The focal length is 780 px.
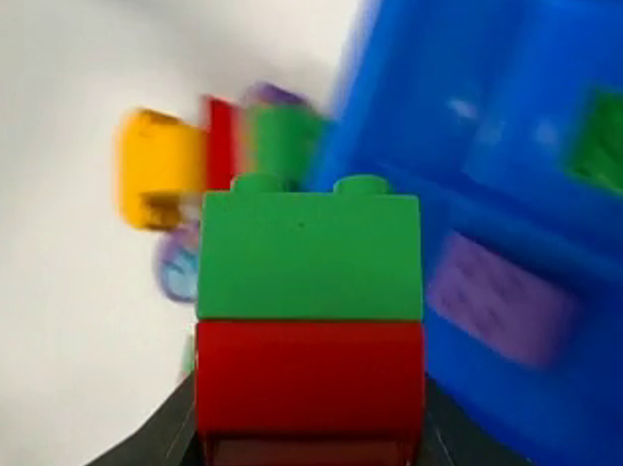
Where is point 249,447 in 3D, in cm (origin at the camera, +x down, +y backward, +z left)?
(3.1, -11.1, 0.9)

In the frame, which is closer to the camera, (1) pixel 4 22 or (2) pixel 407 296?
(2) pixel 407 296

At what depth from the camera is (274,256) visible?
111 mm

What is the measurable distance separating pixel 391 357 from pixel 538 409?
209 millimetres

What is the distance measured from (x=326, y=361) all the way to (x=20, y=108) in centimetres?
54.8

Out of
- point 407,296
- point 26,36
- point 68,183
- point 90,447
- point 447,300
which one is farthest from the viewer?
point 26,36

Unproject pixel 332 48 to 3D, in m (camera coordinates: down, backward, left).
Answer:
(-0.089, -0.385, -0.010)

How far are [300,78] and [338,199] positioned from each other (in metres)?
0.29

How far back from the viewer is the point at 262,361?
0.352 ft

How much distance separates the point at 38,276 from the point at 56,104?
124mm

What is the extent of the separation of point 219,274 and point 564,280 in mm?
212

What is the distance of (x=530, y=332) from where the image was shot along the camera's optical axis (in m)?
0.28

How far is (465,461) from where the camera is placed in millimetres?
97

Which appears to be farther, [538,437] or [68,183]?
[68,183]

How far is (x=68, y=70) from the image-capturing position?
0.55 metres

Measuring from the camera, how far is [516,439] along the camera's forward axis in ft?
0.96

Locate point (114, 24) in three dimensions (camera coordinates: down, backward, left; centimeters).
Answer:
(-13.4, -51.5, 12.8)

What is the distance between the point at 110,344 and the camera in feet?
1.64

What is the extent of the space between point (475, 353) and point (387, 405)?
0.22m

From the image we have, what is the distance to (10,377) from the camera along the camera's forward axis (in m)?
0.59

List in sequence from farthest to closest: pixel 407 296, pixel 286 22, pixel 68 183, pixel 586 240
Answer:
pixel 68 183
pixel 286 22
pixel 586 240
pixel 407 296

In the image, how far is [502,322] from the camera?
286 millimetres

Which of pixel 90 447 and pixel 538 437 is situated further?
pixel 90 447
